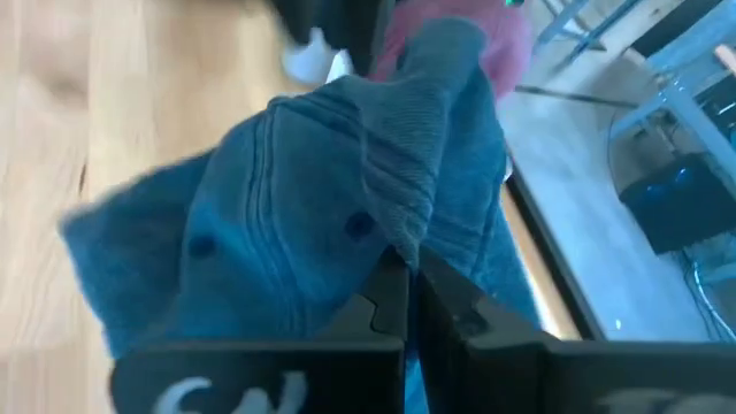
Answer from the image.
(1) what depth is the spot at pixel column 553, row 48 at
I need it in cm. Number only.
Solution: 325.6
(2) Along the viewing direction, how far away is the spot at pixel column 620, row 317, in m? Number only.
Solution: 1.951
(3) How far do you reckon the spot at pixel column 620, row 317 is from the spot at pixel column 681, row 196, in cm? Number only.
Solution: 105.7
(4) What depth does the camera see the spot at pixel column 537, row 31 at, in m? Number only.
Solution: 3.120
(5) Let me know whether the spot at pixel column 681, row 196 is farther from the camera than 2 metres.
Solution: yes
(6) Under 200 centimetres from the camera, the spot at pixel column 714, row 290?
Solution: no
